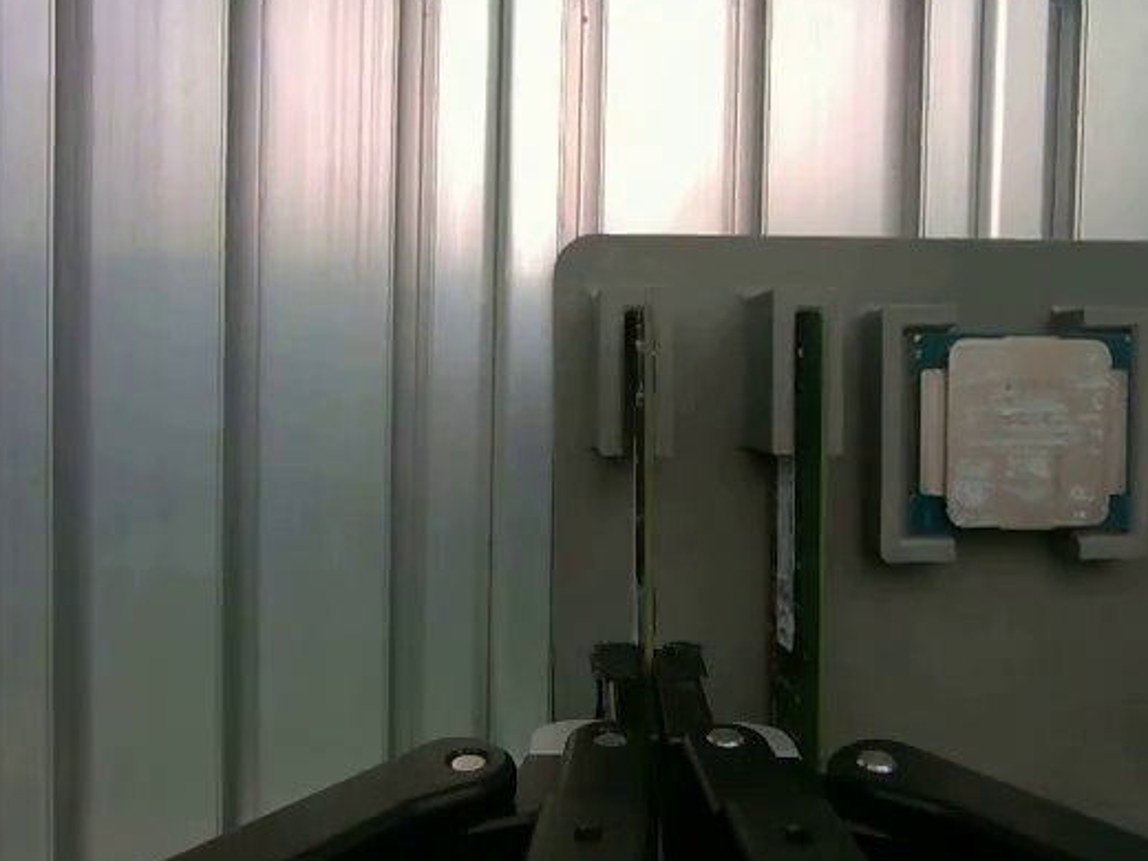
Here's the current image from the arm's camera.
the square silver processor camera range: 19 cm
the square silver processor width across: 4 cm
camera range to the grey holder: 21 cm
